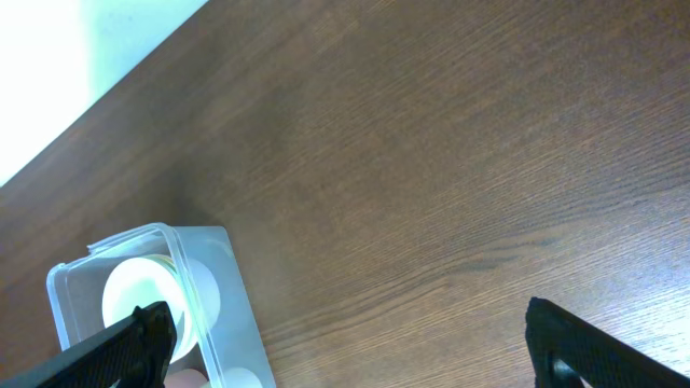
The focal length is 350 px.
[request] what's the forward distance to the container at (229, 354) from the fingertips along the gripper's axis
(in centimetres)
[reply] Around 17.4 centimetres forward.
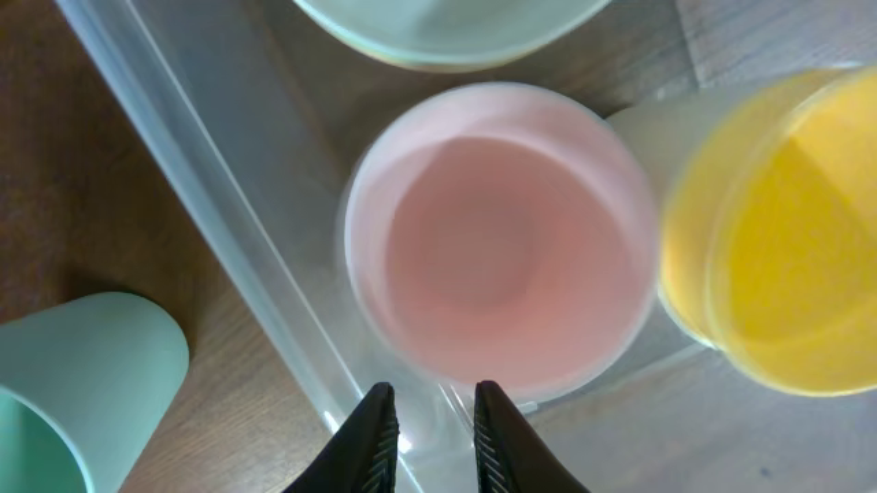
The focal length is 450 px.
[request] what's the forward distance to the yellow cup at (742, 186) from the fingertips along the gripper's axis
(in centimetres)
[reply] Around 1.6 centimetres forward.
